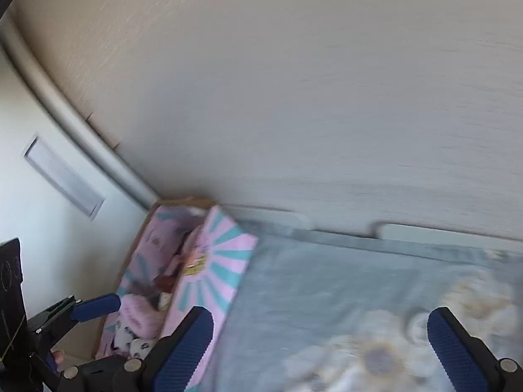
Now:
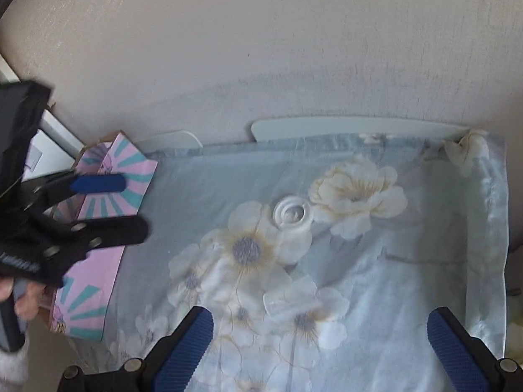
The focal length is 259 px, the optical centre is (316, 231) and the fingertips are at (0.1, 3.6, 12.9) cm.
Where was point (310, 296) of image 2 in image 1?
out of view
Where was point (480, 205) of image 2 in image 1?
out of view
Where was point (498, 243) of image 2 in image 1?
out of view
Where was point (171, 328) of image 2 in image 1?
out of view
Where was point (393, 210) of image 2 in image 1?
[508, 328]
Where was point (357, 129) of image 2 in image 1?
[482, 245]
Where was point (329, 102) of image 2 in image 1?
[460, 220]
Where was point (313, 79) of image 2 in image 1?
[448, 201]
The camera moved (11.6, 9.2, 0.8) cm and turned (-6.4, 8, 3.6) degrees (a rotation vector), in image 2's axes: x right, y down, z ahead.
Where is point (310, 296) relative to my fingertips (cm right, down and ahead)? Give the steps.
In image 1: out of view, so can't triangulate
Depth by eye ≈ 24.0 cm
Right of the camera ≈ -0.5 cm
Down from the camera ≈ 6.2 cm
Offset = (right, down, depth) − fingertips = (-0.5, 6.2, 24.0) − (0.1, 3.6, 12.9) = (-0.6, 2.6, 11.1) cm
Between the fingers? no
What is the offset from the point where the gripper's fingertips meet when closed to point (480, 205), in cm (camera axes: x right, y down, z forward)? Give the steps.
In image 1: out of view, so can't triangulate
Depth by eye ≈ 19.5 cm
Right of the camera ≈ 14.5 cm
Down from the camera ≈ -2.3 cm
Offset = (right, down, depth) − fingertips = (14.5, -2.3, 19.5) − (0.1, 3.6, 12.9) = (14.4, -5.9, 6.6) cm
Between the fingers? no
